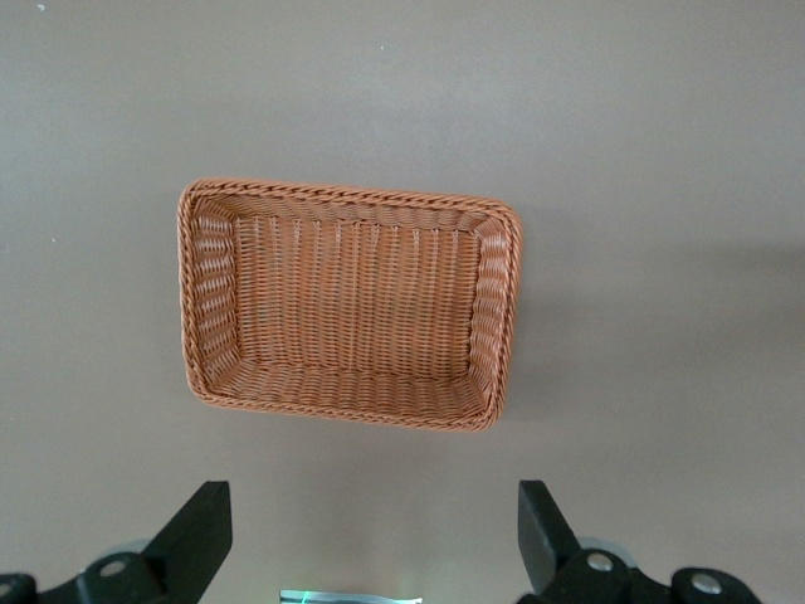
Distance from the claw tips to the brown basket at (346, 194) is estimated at 32.8 cm.
